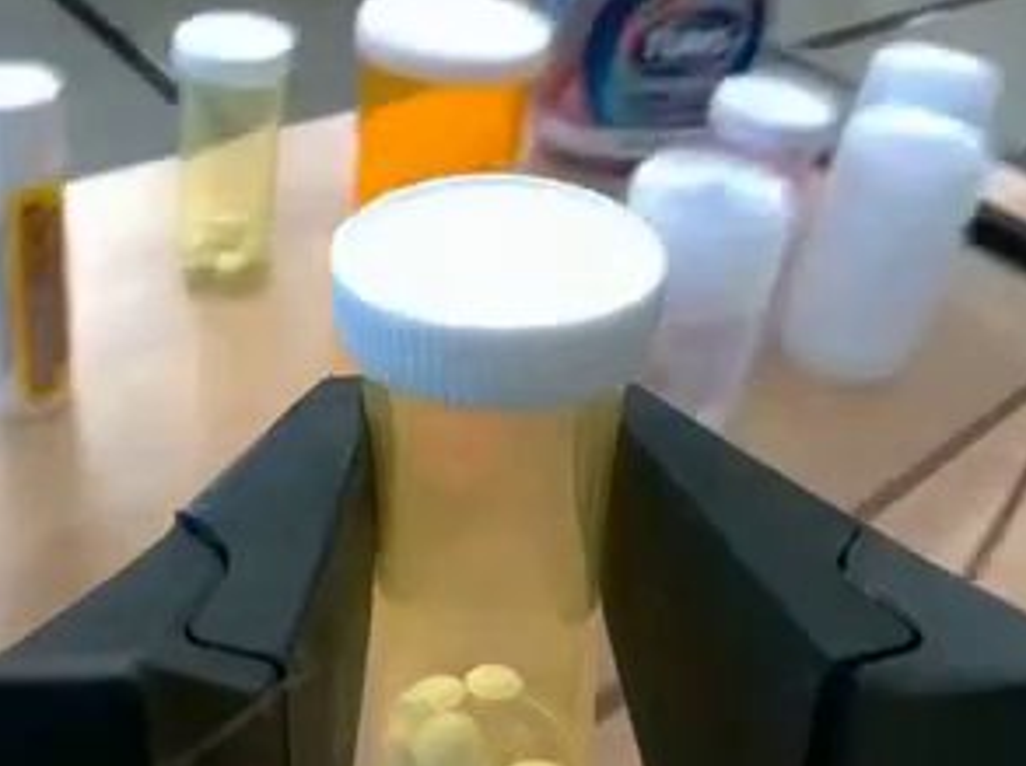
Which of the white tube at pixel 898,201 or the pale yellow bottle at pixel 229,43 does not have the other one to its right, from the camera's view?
The white tube.
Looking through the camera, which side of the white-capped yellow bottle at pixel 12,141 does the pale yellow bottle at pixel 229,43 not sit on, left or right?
Left.
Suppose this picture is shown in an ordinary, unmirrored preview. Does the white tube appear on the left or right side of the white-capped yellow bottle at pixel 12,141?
Right.
